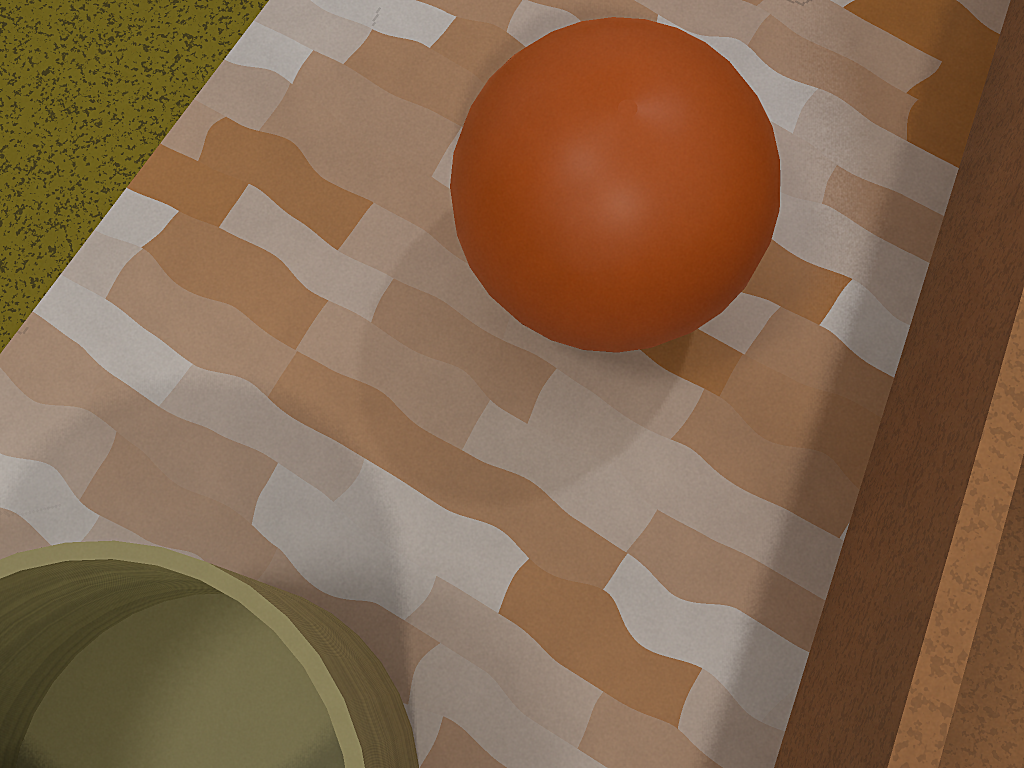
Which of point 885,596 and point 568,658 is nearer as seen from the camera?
point 885,596

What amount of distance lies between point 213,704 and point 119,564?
0.070m

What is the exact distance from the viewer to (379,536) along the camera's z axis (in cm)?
26.0

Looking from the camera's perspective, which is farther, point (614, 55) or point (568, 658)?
point (568, 658)

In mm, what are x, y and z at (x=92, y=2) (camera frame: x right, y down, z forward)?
(-505, -460, 1342)

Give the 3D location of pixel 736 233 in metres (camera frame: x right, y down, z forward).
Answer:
(0.044, -0.029, 0.218)

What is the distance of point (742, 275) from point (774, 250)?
52 mm

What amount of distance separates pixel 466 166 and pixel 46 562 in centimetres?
10.9

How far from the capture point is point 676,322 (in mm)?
228

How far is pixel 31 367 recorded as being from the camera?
271 millimetres

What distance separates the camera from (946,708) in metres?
0.176

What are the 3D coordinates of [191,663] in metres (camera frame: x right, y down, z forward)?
(-0.072, 0.062, 0.249)

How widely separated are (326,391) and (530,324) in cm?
6.0

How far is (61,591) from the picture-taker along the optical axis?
20.5 cm

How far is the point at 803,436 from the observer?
264mm

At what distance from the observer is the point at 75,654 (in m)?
0.249

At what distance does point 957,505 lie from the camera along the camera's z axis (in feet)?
0.613

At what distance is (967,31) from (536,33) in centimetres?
11.3

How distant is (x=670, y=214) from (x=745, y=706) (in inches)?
4.46

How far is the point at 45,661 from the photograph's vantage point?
0.776ft

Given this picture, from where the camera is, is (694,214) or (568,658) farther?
(568,658)
